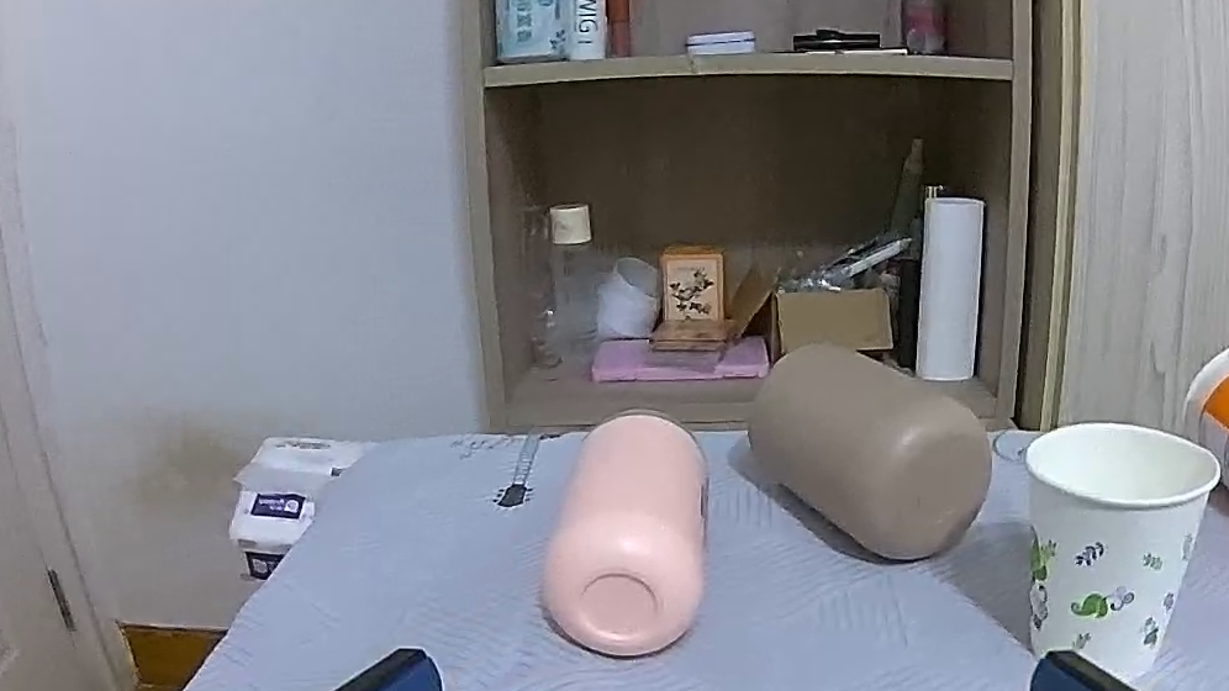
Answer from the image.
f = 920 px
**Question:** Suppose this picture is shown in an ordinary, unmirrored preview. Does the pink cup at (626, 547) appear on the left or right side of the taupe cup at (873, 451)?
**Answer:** Left

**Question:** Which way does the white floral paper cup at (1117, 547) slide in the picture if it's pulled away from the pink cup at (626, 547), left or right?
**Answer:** Right

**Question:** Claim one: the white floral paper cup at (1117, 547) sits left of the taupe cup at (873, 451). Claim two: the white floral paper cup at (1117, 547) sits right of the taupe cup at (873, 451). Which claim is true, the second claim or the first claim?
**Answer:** The second claim

